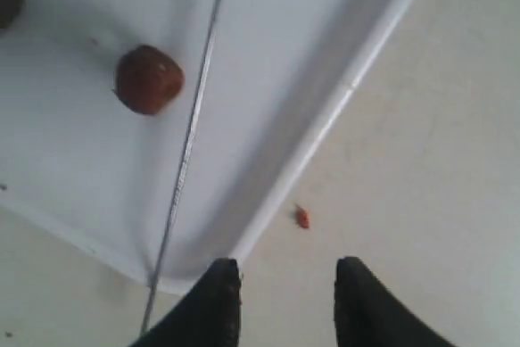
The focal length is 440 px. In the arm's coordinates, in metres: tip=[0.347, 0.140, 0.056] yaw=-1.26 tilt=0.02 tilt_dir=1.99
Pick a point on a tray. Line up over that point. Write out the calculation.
Tray: pixel (87, 167)
Spot straight below the gripper: (289, 197)
Error right in the image ~ -0.084 m
Error up in the image ~ 0.007 m
Image right, in the arm's axes = (cos(yaw), sin(yaw)) = (cos(-1.26), sin(-1.26)) = (0.306, -0.952)
Image up, in the arm's axes = (-sin(yaw), cos(yaw)) = (0.952, 0.306)
Move = error right * image right + error up * image up = -0.084 * (0.306, -0.952) + 0.007 * (0.952, 0.306) = (-0.019, 0.082) m
Goal = tip + move = (0.347, 0.140) + (-0.019, 0.082) = (0.328, 0.222) m
Length of the move = sqrt((-0.019)**2 + 0.082**2) = 0.084 m
Lined up to begin with (within 0.02 m)? 0.084 >= 0.02, so no
